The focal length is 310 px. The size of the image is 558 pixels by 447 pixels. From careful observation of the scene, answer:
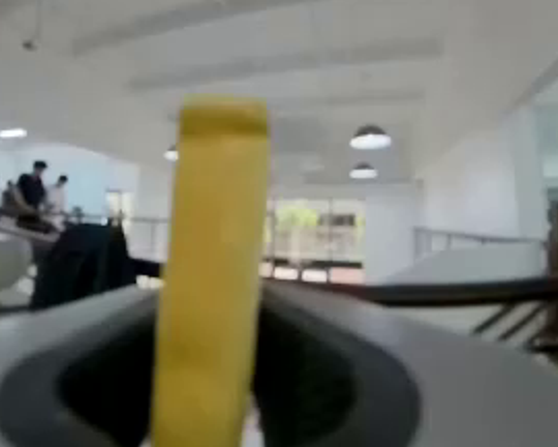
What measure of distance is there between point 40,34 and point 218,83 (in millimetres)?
2905

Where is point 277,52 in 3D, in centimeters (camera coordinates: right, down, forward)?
(6.5, -239.9, 402.6)

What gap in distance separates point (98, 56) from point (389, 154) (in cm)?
572.4

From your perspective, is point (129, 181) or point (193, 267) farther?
point (129, 181)

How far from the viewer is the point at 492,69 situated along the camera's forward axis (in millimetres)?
2722

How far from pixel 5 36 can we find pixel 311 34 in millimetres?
4265

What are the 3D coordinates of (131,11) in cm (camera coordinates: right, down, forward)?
(-176.9, -257.6, 293.4)

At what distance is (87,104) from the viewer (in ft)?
14.669

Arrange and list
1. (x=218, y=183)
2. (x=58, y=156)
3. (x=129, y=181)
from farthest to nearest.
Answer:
1. (x=129, y=181)
2. (x=58, y=156)
3. (x=218, y=183)

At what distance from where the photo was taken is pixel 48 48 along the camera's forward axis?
328.0 centimetres

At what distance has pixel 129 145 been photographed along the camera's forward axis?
18.197 feet

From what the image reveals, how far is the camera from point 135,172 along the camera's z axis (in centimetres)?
595.5

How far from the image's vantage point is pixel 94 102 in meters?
4.546

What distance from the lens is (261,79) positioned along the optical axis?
180.46 inches

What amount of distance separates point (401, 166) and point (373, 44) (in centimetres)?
295.2

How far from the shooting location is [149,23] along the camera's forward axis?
3.194 metres

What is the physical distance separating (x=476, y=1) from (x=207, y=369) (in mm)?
3912

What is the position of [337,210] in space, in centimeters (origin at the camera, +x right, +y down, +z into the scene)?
(123.3, -26.2, 671.6)

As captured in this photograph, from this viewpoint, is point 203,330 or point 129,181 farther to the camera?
point 129,181

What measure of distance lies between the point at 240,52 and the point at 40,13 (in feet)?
9.441

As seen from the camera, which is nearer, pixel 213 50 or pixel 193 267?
pixel 193 267

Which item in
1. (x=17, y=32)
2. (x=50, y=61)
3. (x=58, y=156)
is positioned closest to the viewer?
(x=17, y=32)

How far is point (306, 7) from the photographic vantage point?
119.37 inches
